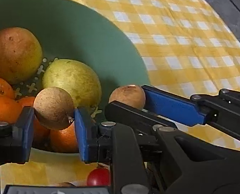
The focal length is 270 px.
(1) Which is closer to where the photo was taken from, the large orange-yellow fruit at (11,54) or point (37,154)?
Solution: Point (37,154).
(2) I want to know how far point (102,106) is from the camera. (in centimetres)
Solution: About 32.0 cm.
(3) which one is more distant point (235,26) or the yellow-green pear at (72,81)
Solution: Point (235,26).
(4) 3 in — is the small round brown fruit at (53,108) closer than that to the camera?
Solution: No.
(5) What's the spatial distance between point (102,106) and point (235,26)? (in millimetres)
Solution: About 1953 mm.
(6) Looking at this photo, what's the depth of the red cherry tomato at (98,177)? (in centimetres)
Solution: About 25.9 cm.
